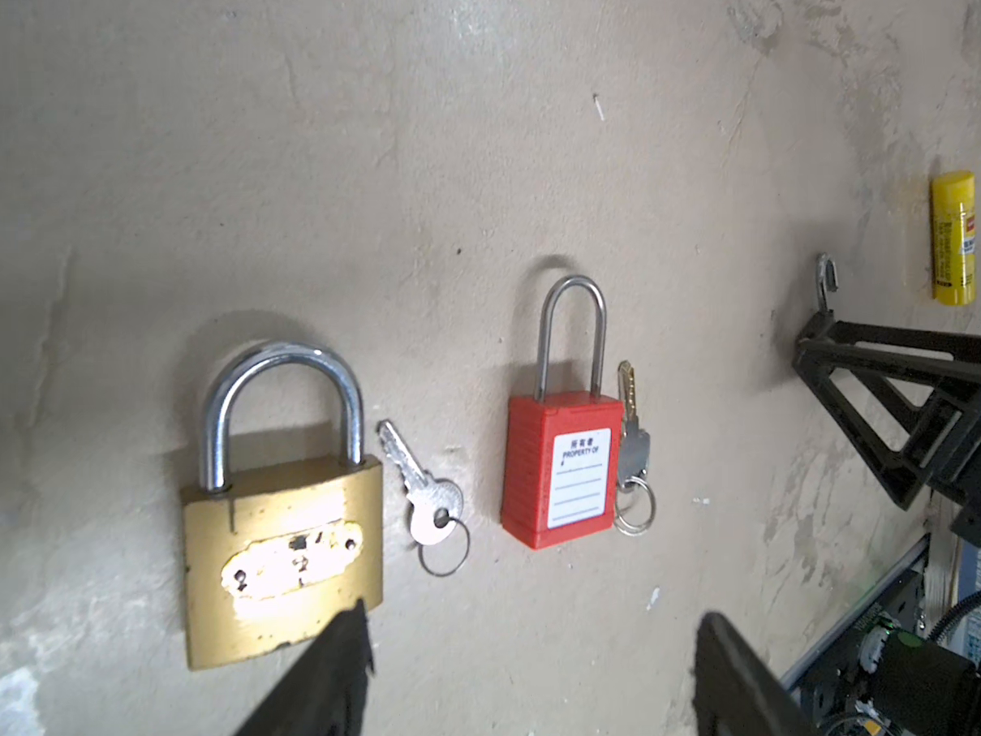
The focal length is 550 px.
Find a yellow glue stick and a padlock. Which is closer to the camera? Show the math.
Yellow glue stick: at (949, 186), depth ≈ 40.7 cm
Padlock: at (284, 527), depth ≈ 13.3 cm
Compare the depths: 13.3 < 40.7
Closer: padlock
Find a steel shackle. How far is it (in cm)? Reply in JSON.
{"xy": [268, 355], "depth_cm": 13.2}
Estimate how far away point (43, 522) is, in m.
0.119
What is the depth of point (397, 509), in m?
0.171
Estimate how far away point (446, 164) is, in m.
0.168
